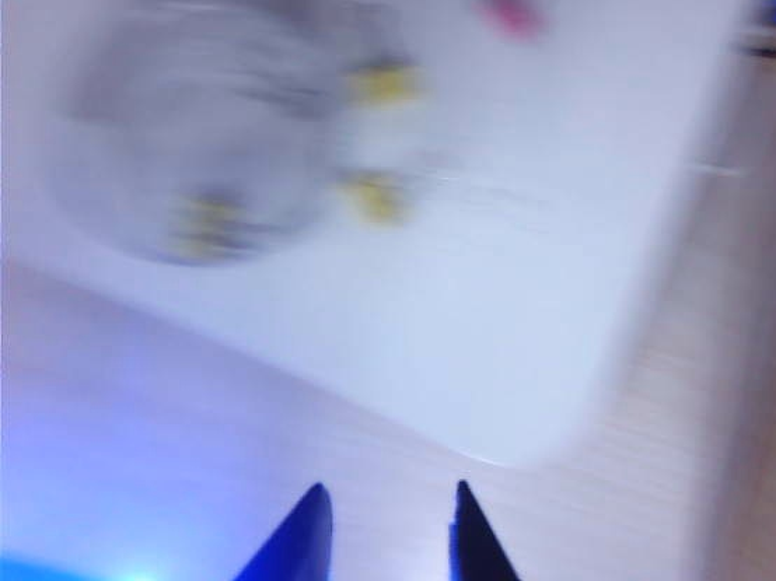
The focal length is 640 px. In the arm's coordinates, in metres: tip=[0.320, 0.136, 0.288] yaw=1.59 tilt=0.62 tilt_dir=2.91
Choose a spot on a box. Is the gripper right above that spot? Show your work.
Box: pixel (198, 135)
Going straight down, the gripper lands at: (364, 341)
Offset right in the image ~ -0.076 m
Offset up in the image ~ 0.093 m
Image right, in the arm's axes = (cos(yaw), sin(yaw)) = (cos(1.59), sin(1.59)) = (-0.019, 1.000)
Image up, in the arm's axes = (-sin(yaw), cos(yaw)) = (-1.000, -0.019)
Move = offset right * image right + offset up * image up = -0.076 * (-0.019, 1.000) + 0.093 * (-1.000, -0.019) = (-0.092, -0.078) m
Goal = tip + move = (0.320, 0.136) + (-0.092, -0.078) = (0.228, 0.058) m
Distance to move = sqrt((-0.092)**2 + (-0.078)**2) = 0.121 m
Lined up (within 0.02 m)? 0.121 >= 0.02, so no
